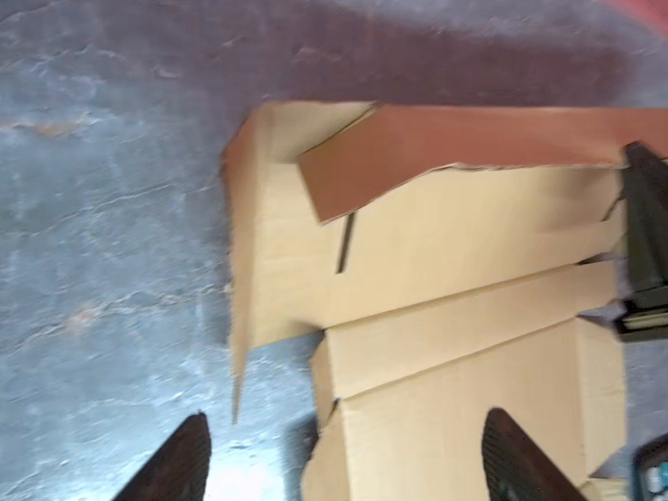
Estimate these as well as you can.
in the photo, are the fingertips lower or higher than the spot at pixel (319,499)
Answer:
The fingertips are higher in the photo.
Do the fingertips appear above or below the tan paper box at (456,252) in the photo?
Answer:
The fingertips appear below the tan paper box at (456,252) in the photo.
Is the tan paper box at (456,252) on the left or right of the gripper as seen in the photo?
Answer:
Relative to the end effector, the tan paper box at (456,252) falls on the right.
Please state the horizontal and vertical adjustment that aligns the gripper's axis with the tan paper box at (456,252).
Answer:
In the gripper frame, pointing the fingers straight at the tan paper box at (456,252) calls for a shift of 83 mm to the right and 70 mm down.
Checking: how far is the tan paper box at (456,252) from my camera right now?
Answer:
From the viewpoint of this photo, the tan paper box at (456,252) is 292 mm away.
